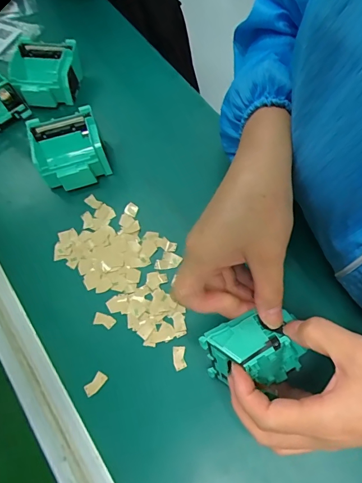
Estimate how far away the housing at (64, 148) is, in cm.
40.1
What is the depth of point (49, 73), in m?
0.422
